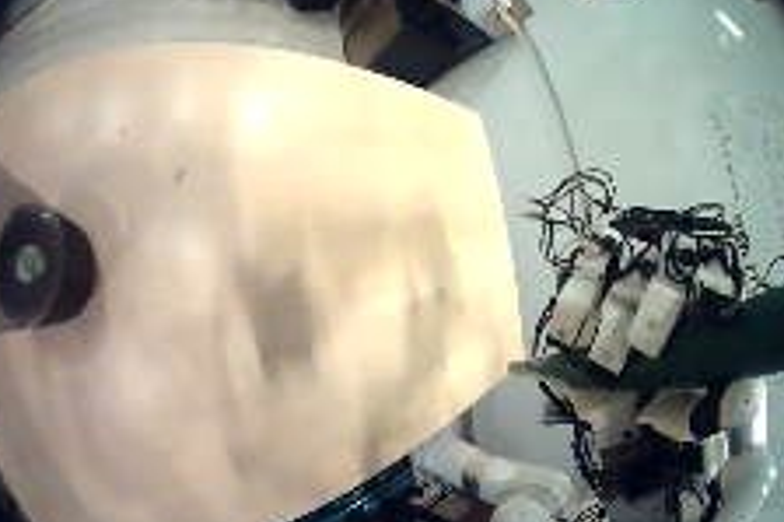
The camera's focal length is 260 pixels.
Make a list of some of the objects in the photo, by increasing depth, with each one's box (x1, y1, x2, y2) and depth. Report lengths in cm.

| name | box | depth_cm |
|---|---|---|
| white power adapter | [588, 270, 648, 375] | 10.1 |
| white power adapter | [546, 242, 609, 347] | 13.9 |

